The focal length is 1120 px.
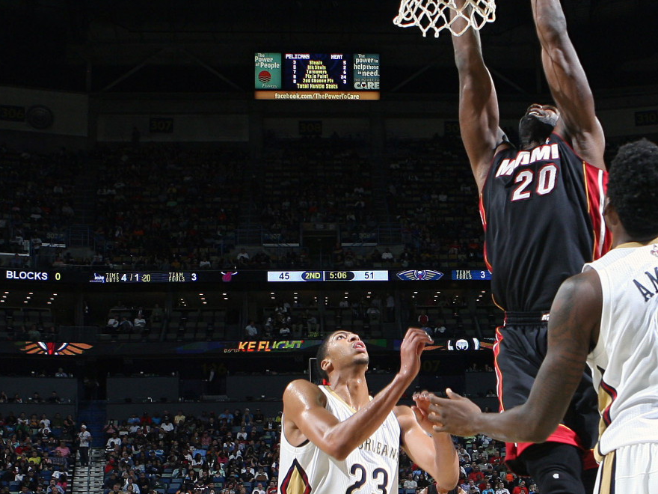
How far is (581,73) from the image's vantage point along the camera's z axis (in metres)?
4.90

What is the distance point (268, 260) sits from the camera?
34610 mm

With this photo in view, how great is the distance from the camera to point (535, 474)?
4271 millimetres

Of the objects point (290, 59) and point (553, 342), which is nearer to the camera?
point (553, 342)

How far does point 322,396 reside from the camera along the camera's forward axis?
19.2 ft

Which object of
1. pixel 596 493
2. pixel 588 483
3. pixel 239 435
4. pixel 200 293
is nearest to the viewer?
pixel 596 493

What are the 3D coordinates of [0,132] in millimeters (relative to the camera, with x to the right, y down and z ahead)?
(-10414, -3667, 37094)

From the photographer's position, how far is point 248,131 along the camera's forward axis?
3799 cm

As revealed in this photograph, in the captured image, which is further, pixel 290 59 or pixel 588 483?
pixel 290 59

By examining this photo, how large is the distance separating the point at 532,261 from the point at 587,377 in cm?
52

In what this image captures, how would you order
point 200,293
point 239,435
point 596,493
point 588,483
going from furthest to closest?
point 200,293 > point 239,435 > point 588,483 > point 596,493

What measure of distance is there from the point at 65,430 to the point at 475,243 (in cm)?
1314

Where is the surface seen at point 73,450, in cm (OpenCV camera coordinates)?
(-656, 527, 3030)

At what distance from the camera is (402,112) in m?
38.1

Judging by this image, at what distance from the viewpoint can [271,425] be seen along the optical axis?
31.4 m

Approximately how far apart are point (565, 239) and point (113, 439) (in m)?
27.7

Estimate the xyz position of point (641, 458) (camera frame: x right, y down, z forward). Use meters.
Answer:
(0.90, 0.61, 3.19)

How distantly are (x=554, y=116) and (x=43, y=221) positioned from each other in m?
32.0

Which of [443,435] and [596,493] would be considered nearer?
[596,493]

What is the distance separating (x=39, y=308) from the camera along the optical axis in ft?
121

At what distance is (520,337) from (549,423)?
108 cm

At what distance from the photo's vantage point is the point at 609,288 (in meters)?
3.30

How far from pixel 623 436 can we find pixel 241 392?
3116 cm
